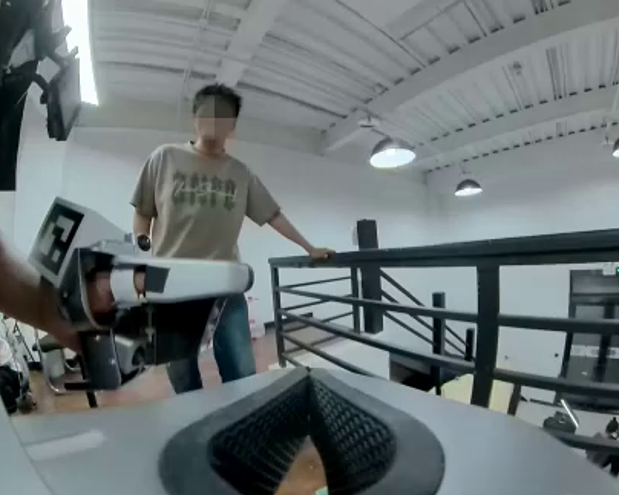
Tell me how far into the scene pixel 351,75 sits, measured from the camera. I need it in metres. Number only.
2.265

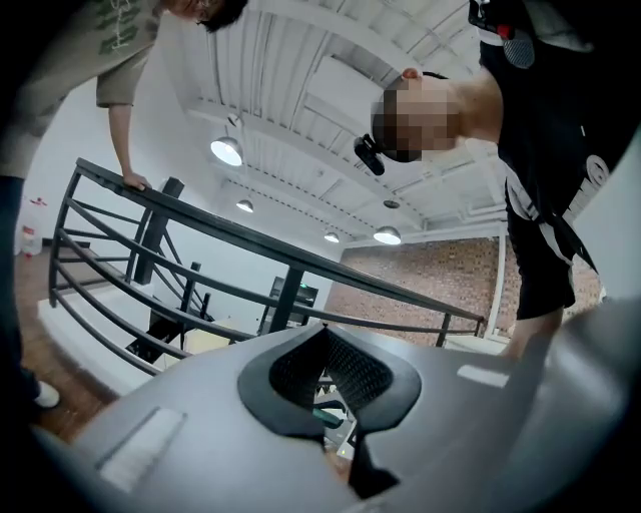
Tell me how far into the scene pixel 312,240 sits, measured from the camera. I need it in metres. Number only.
5.932

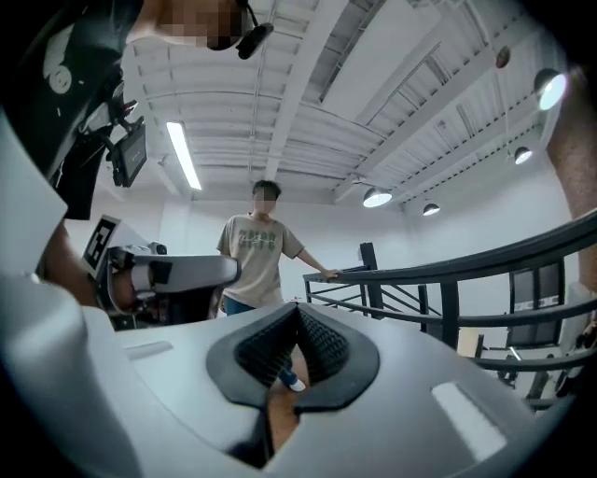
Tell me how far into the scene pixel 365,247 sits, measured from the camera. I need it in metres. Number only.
2.019

